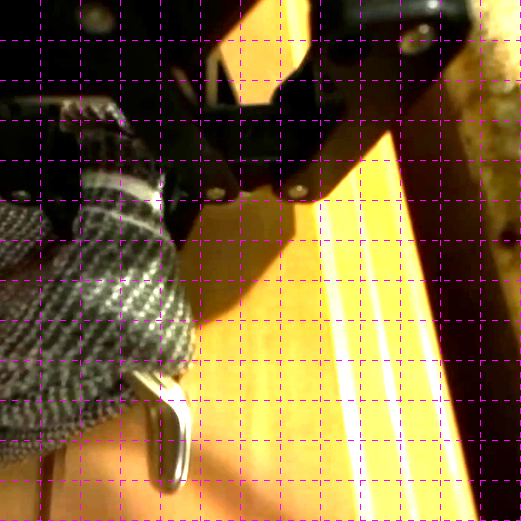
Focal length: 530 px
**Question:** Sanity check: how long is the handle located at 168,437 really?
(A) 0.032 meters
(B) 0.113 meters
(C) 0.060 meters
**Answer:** A

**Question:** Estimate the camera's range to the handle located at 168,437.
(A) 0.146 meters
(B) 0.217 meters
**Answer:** A

